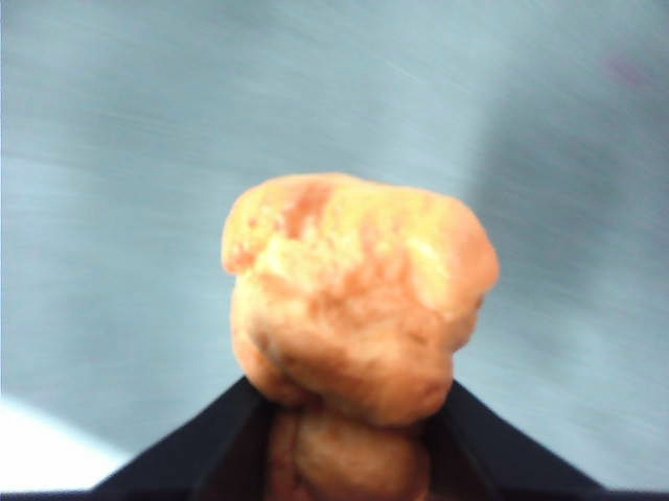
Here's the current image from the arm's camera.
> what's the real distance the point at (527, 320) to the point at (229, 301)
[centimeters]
About 16.3 cm
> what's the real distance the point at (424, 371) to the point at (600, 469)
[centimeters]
About 18.2 cm
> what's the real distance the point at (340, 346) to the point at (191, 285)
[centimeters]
About 23.1 cm
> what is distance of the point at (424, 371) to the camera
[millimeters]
About 77 mm
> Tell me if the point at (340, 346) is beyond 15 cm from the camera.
No
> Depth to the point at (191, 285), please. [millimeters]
About 287 mm
